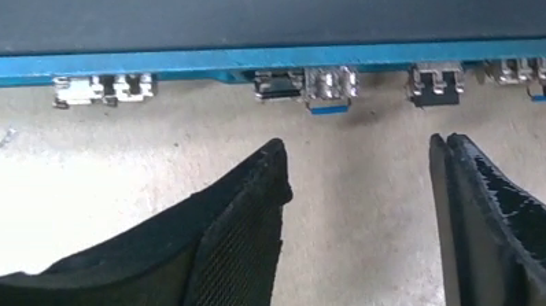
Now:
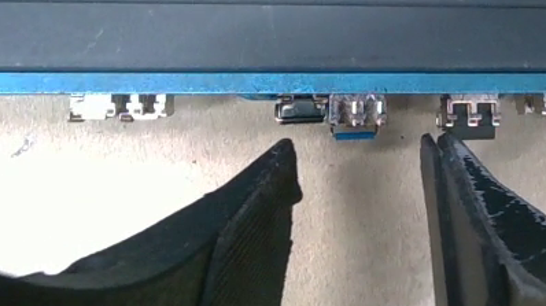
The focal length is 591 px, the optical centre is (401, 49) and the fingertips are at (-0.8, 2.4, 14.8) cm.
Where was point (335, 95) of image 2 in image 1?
[311, 69]
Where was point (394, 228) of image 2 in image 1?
[369, 197]
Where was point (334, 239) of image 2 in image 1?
[313, 212]
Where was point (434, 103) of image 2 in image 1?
[403, 78]
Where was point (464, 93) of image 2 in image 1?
[429, 62]
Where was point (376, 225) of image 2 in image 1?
[352, 196]
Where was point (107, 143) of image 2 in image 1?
[90, 131]
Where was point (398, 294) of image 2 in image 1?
[375, 259]
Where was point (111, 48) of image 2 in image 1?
[99, 30]
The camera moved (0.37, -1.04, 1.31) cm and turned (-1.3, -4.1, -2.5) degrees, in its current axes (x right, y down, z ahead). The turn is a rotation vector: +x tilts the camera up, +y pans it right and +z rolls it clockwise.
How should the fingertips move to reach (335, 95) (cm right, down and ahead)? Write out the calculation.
In image 1: (311, 69)
Lens distortion: small
Without the rotation = (311, 69) rotated by (1.3, 4.1, 2.5) degrees = (353, 52)
Disparity in y = 52 - 95 = -43 px
Pixels from centre = 52 - 49 = 3 px
Depth = (focal length × move down - pixels from centre × move ahead) / disparity = (591 × (-1.04) - 3 × 1.31) / (-43) = (-614.64 - 3.93) / (-43) = -618.57 / (-43) = 14.4 cm
Right of the camera = (x - centre x) × depth / focal length = (335 - 401) × 14.4 / 591 = -1.6 cm
Down from the camera = (y - centre y) × depth / focal length = (95 - 49) × 14.4 / 591 = 1.1 cm
Offset = (right, down, depth) - fingertips = (-1.6, 1.1, 14.4) - (-0.8, 2.4, 14.8) = (-0.8, -1.3, -0.4) cm
Would closing now pinch that exact spot? maybe
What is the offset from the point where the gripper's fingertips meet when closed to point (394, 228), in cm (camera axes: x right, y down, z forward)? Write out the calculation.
In image 1: (369, 197)
Lens distortion: small
Without the rotation = (369, 197) rotated by (1.3, 4.1, 2.5) degrees = (405, 182)
Disparity in y = 182 - 228 = -46 px
Pixels from centre = 182 - 49 = 133 px
Depth = (focal length × move down - pixels from centre × move ahead) / disparity = (591 × (-1.04) - 133 × 1.31) / (-46) = (-614.64 - 174.23) / (-46) = -788.87 / (-46) = 17.1 cm
Right of the camera = (x - centre x) × depth / focal length = (394 - 401) × 17.1 / 591 = -0.2 cm
Down from the camera = (y - centre y) × depth / focal length = (228 - 49) × 17.1 / 591 = 5.2 cm
Offset = (right, down, depth) - fingertips = (-0.2, 5.2, 17.1) - (-0.8, 2.4, 14.8) = (0.6, 2.8, 2.3) cm
Would closing now pinch that exact spot? no
